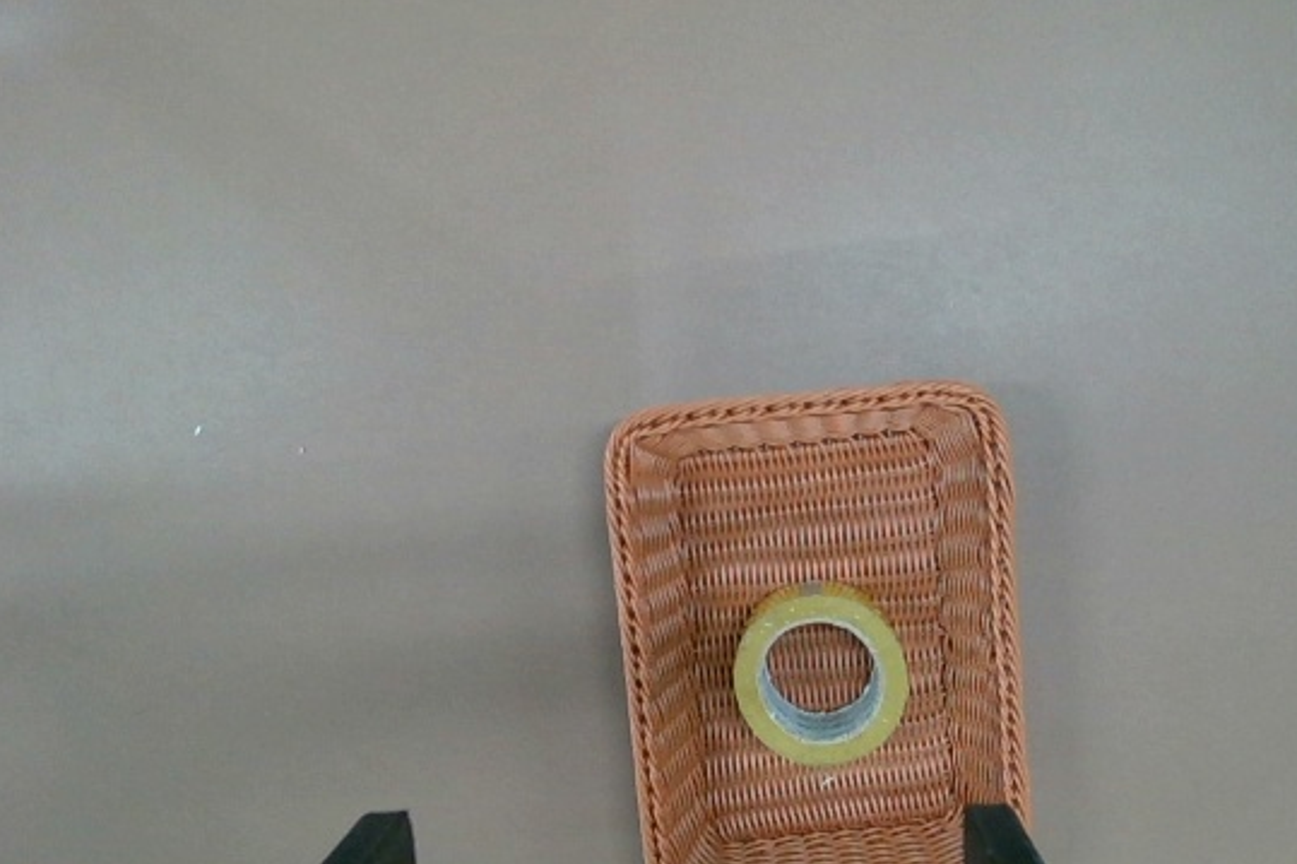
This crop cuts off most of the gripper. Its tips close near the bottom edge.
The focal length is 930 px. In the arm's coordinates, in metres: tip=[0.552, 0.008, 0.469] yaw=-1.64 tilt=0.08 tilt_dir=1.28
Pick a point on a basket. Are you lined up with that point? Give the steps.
Basket: pixel (638, 629)
Where the gripper would land: (782, 505)
Gap right in the picture ≈ -0.089 m
Gap up in the picture ≈ -0.070 m
Picture right, in the arm's axes = (cos(yaw), sin(yaw)) = (cos(-1.64), sin(-1.64)) = (-0.069, -0.998)
Picture up, in the arm's axes = (-sin(yaw), cos(yaw)) = (0.998, -0.069)
Move = gap right · picture right + gap up · picture up = -0.089 · (-0.069, -0.998) + (-0.070) · (0.998, -0.069) = (-0.064, 0.094) m
New position = tip + move = (0.552, 0.008) + (-0.064, 0.094) = (0.488, 0.102) m
Length of the move = √((-0.064)² + 0.094²) = 0.114 m
Lined up (within 0.02 m)? 0.114 ≥ 0.02, so no
